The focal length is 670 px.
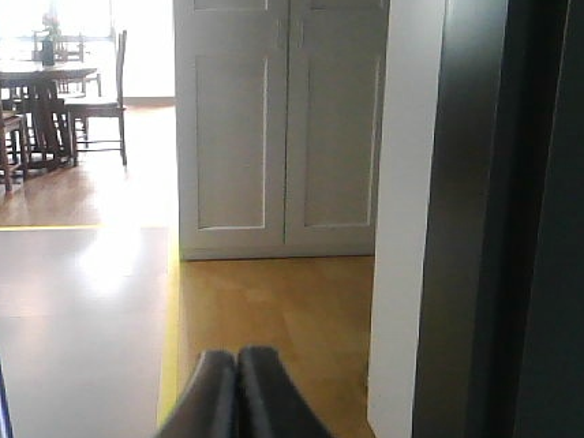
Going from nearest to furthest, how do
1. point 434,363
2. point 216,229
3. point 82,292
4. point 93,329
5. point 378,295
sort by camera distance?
point 434,363
point 378,295
point 93,329
point 82,292
point 216,229

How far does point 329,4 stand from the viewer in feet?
9.350

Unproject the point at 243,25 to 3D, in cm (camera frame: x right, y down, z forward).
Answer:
(-20.5, -80.9, 282.1)

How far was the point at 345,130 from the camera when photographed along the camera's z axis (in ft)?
9.928

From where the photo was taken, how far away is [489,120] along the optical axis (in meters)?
0.317

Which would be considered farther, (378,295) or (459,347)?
(378,295)

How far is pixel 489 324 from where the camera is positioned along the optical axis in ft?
1.105

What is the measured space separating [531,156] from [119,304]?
96.07 inches

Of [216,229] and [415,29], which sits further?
[216,229]

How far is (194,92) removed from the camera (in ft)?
9.443

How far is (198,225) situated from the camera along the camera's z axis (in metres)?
3.048

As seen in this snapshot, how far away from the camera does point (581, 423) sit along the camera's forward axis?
11.70 inches

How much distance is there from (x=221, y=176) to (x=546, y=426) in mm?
2749

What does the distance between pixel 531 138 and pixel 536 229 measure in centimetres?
4.0

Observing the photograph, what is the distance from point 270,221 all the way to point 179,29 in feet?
3.066

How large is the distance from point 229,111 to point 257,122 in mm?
129

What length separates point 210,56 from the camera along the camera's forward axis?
9.308 ft

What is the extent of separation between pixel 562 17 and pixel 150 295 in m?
2.528

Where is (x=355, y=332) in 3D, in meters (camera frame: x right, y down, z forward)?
(0.218, 0.396, 2.383)

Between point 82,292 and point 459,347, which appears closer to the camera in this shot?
point 459,347

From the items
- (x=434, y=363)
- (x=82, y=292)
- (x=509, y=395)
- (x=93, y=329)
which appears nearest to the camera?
(x=509, y=395)

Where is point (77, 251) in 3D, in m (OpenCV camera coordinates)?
(-1.050, 0.160, 3.220)

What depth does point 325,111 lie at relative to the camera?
2982 mm
